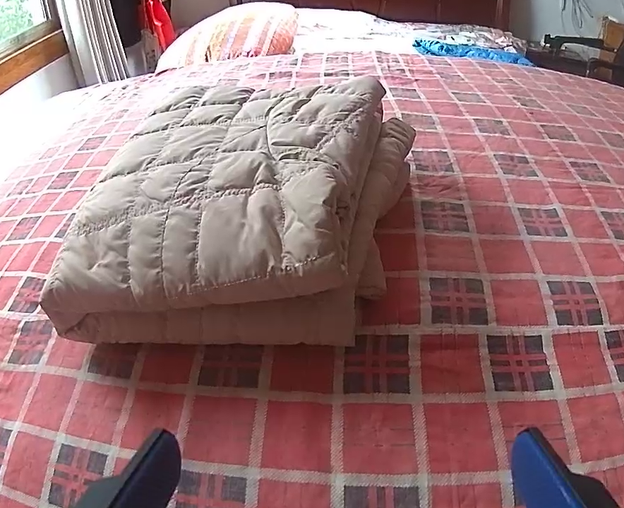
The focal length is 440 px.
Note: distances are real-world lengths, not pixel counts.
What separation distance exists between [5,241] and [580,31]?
10.664 feet

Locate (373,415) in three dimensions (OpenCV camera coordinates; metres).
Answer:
(0.036, 0.096, 0.247)

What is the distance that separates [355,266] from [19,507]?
11.68 inches

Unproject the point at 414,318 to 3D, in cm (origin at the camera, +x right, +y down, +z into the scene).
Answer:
(7.2, 4.5, 30.1)

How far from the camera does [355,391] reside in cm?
26.2

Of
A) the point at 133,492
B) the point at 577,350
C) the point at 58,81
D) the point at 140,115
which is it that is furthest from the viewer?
the point at 58,81

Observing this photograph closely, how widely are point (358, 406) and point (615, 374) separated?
0.19 meters

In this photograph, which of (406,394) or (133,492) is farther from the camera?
(406,394)

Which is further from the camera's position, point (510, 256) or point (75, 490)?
point (510, 256)

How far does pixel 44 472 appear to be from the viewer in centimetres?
23.6

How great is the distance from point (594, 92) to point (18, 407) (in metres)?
0.98

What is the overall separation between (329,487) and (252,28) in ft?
5.62

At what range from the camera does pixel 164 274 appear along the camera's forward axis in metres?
0.28

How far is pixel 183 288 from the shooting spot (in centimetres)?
27.4

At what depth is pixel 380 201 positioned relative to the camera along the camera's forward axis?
0.35m

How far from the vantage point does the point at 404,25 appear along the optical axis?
2.39 m

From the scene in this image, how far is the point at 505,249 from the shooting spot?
0.35 m

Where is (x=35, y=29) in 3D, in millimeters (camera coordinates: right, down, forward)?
(-1382, -1168, 1654)

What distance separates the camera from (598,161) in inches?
18.24

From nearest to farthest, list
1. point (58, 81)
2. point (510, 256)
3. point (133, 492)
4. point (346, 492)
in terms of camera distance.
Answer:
point (133, 492) < point (346, 492) < point (510, 256) < point (58, 81)

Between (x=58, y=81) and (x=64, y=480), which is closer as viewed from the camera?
(x=64, y=480)

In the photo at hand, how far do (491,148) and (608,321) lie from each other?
0.878 ft

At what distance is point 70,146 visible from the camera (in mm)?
657
